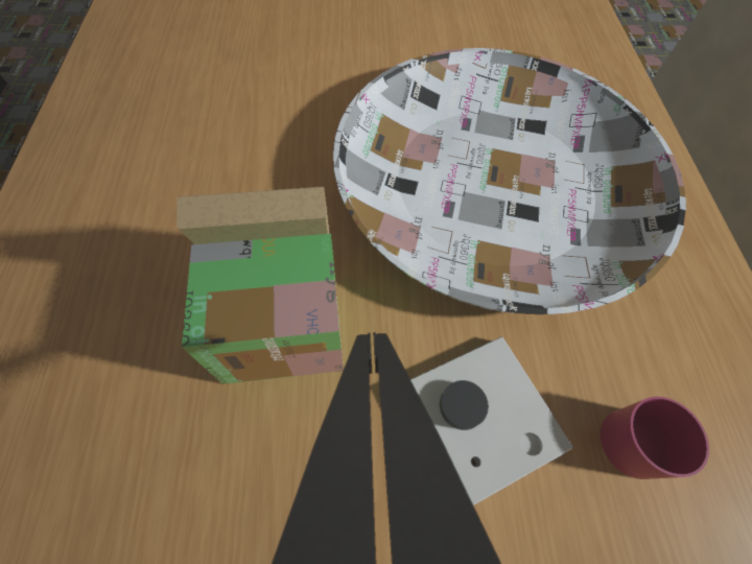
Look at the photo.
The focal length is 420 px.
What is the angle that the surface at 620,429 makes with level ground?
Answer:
Approx. 89°
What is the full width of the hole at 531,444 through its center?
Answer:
Approx. 1.2 cm
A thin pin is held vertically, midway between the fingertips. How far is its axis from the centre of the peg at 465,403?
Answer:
Approx. 5.3 cm
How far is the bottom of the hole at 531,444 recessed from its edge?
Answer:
Approx. 0.4 cm
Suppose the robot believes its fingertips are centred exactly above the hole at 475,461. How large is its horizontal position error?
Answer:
Approx. 6.6 cm
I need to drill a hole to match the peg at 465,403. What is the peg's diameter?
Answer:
Approx. 2.6 cm
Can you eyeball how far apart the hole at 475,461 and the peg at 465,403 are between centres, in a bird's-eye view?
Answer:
Approx. 2.9 cm
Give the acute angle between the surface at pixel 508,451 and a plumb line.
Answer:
Approx. 90°
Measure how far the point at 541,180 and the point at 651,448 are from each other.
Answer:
Approx. 19.5 cm
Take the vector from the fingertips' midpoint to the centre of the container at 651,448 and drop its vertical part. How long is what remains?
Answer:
Approx. 15.3 cm
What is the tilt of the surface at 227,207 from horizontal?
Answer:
Approx. 14°
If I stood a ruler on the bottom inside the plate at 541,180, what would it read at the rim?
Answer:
Approx. 2.7 cm
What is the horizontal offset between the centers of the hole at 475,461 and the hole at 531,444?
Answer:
Approx. 3.3 cm
